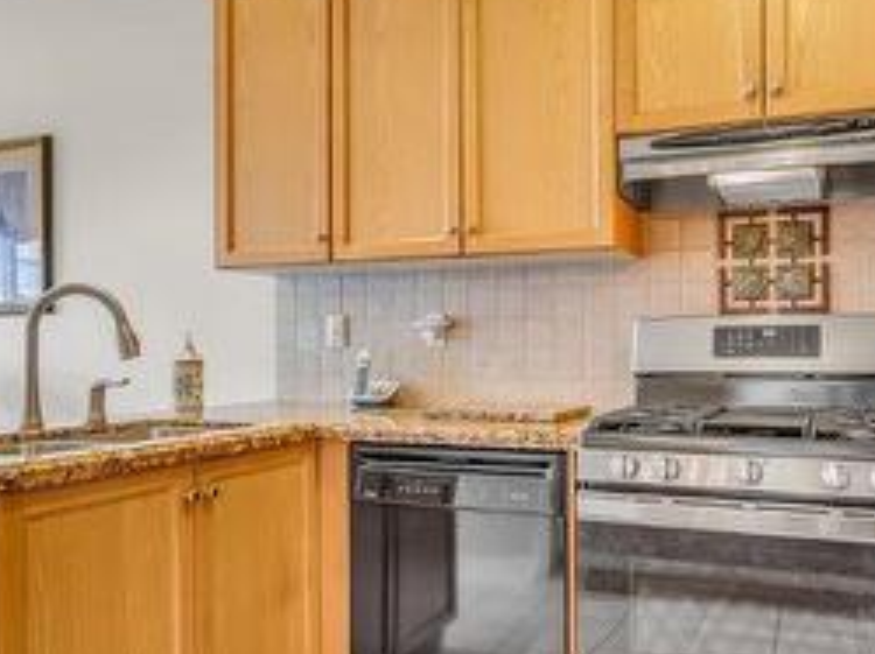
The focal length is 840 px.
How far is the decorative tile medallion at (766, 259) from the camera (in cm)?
230.7
